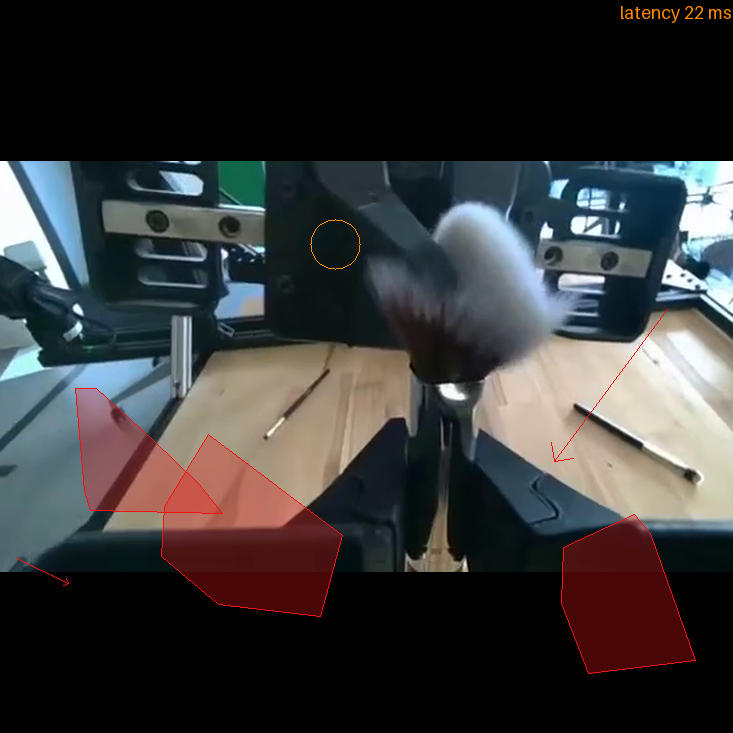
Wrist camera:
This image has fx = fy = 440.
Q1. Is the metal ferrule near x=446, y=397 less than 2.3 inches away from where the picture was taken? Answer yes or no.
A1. no

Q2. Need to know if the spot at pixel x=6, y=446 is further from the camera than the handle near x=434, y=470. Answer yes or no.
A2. yes

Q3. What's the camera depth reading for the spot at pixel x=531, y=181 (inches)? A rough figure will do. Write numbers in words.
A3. five inches

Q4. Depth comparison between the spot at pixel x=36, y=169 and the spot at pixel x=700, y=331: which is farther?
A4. the spot at pixel x=36, y=169

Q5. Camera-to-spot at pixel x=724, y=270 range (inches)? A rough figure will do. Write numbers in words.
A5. seventy-six inches

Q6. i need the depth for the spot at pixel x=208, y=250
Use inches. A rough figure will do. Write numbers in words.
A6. five inches

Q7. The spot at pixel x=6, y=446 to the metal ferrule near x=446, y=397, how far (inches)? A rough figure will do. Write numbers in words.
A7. one hundred six inches

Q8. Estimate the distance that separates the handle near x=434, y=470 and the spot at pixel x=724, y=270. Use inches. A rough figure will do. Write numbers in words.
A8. one hundred inches

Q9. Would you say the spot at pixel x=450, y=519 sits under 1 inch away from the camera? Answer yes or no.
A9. no

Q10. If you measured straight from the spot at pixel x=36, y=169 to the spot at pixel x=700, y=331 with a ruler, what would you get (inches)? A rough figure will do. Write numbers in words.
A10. eighty-two inches

